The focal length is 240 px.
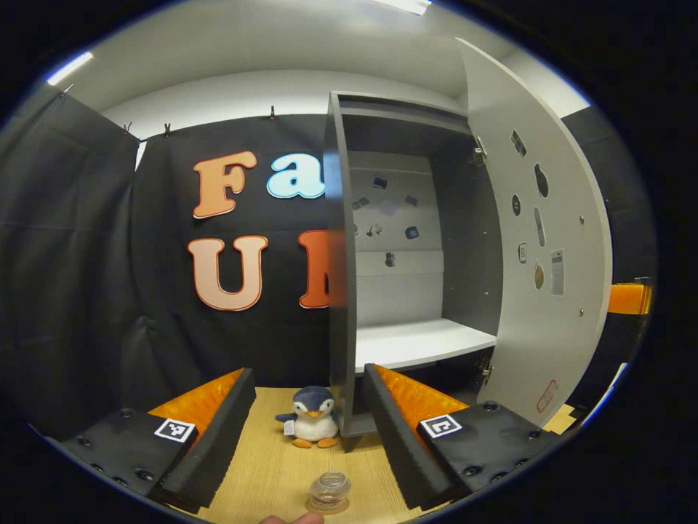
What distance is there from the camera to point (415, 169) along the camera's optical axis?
2.408 feet

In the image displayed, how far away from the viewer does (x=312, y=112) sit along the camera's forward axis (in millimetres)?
891

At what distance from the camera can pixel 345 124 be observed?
45.7 centimetres

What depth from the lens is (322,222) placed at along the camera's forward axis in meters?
0.832

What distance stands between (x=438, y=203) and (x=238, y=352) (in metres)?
0.936

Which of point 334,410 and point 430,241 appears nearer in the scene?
point 334,410

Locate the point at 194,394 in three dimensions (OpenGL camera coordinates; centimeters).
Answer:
(-7.9, -8.3, -8.6)

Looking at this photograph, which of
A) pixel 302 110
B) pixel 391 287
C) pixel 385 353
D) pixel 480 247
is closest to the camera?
pixel 385 353

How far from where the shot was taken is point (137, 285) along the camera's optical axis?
61.1 cm

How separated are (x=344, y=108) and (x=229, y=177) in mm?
609

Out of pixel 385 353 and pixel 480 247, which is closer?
pixel 385 353

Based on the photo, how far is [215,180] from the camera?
0.768m

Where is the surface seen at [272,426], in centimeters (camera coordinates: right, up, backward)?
(-19.7, -56.2, -50.6)

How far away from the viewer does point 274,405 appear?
634 millimetres

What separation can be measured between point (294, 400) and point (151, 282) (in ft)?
2.391

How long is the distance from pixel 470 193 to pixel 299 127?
78.2cm

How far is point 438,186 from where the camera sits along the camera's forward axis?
70.8cm
